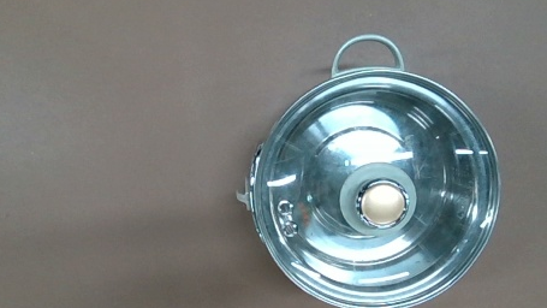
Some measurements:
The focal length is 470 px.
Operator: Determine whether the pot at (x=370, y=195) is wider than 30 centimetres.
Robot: Nope.
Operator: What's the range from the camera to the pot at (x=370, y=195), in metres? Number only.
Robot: 0.405
